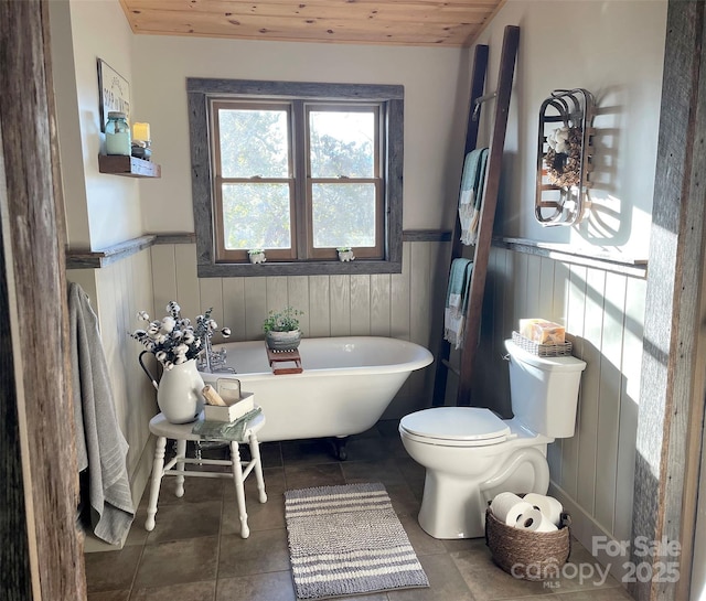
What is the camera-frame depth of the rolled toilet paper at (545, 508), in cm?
235.2
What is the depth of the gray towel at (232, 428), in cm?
248.6
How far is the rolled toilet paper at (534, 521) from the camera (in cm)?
227.9
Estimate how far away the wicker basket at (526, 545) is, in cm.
222.7
